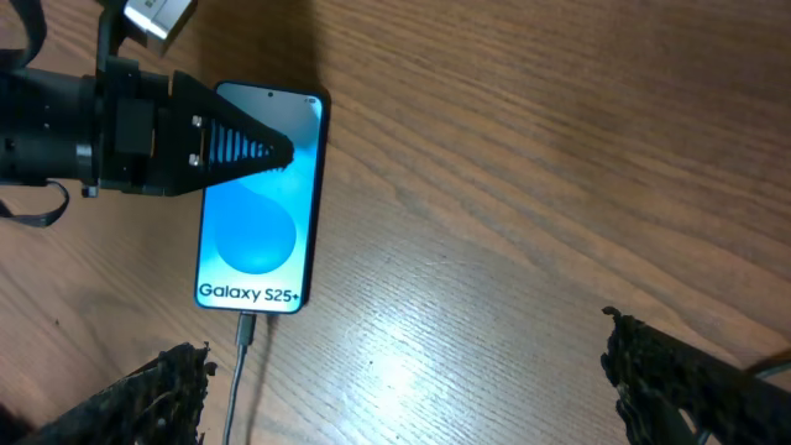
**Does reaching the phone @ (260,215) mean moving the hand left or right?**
Left

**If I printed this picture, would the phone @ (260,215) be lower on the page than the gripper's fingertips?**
No

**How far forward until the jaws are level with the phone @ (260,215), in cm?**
19.2 centimeters

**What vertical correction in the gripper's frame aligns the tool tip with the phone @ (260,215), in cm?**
Down 4.6 centimeters

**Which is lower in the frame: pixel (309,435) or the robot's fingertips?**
Pixel (309,435)

